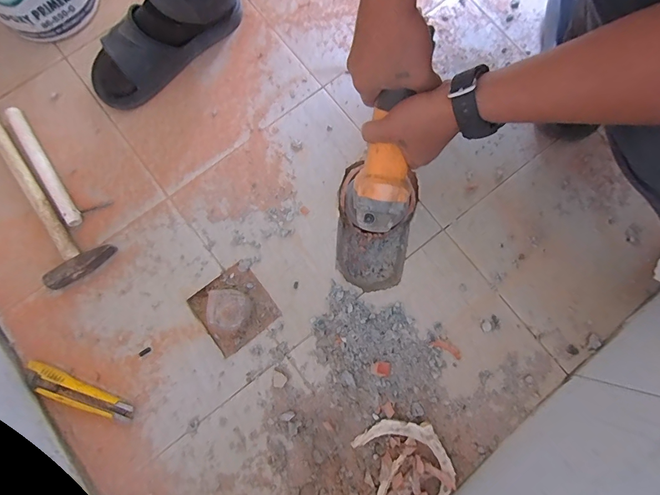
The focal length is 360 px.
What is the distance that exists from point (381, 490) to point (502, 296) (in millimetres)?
317

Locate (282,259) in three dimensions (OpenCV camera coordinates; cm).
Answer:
(-7.2, 1.9, 54.7)

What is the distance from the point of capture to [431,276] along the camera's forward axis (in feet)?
1.796

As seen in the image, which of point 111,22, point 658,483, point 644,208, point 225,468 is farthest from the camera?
point 111,22

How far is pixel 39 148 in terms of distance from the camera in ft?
1.882

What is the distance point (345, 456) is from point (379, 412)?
7.4 cm

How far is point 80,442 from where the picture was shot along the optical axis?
0.512m

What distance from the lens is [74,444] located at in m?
0.511

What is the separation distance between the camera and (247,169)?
575mm

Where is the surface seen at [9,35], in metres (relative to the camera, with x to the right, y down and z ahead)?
(-0.553, -0.366, 0.628)

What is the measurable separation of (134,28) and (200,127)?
163 mm

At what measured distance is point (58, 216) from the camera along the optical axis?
546 mm

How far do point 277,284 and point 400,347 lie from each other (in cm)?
20.1

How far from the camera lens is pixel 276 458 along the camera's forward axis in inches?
19.88

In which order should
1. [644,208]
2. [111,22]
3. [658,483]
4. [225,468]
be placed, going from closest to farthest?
[658,483]
[225,468]
[644,208]
[111,22]

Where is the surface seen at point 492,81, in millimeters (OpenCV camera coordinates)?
(150, -153, 337)

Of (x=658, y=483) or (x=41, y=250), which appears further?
(x=41, y=250)

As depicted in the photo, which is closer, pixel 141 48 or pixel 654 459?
pixel 654 459

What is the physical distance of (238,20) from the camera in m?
0.615

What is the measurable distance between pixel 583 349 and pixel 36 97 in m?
0.940

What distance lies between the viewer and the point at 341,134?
583mm

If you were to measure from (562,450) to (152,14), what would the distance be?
0.788 meters

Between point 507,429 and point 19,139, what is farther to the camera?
point 19,139
